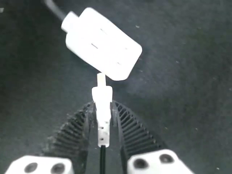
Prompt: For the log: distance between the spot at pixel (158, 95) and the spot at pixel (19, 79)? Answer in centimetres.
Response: About 12.0 cm

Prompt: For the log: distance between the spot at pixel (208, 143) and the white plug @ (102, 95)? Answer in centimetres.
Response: About 12.8 cm

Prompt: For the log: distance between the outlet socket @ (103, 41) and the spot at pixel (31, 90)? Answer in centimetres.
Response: About 7.4 cm

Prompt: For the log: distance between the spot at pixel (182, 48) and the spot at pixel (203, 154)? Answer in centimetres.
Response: About 11.5 cm

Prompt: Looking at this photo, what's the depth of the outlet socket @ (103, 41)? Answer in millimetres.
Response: About 123 mm

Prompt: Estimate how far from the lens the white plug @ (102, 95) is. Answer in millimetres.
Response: About 120 mm

